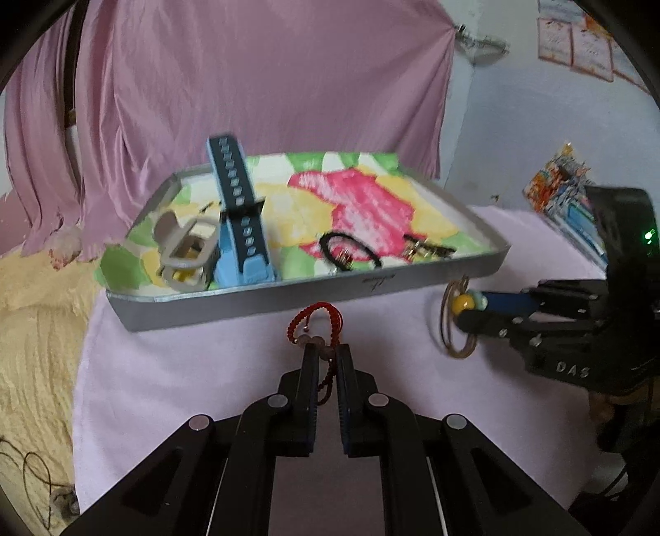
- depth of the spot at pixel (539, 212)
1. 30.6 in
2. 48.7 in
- 1
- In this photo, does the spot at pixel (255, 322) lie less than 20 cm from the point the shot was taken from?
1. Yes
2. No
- 1
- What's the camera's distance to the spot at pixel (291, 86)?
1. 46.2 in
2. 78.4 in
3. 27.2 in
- 3
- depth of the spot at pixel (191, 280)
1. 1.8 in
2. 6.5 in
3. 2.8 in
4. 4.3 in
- 2
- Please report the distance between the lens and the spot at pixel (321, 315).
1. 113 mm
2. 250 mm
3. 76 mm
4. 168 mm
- 4
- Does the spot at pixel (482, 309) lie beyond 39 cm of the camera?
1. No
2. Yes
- 1
